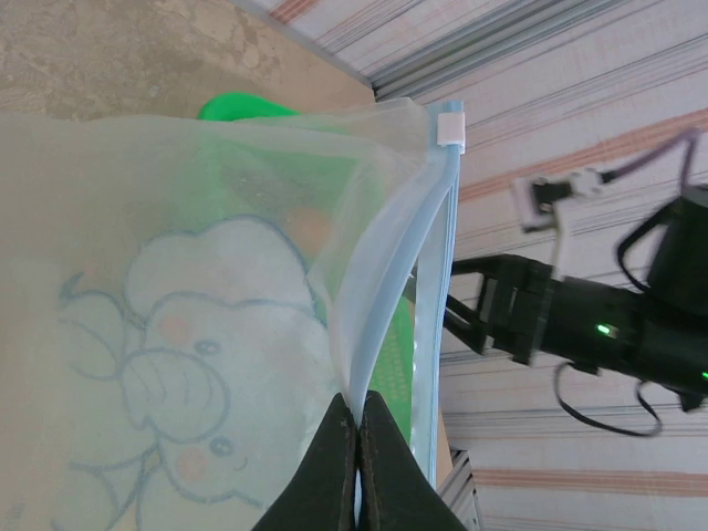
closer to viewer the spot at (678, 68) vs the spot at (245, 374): spot at (245, 374)
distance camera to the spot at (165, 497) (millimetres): 285
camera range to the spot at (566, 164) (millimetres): 713
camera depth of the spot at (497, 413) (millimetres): 785
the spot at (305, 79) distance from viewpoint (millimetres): 621
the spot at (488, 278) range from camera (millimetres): 284
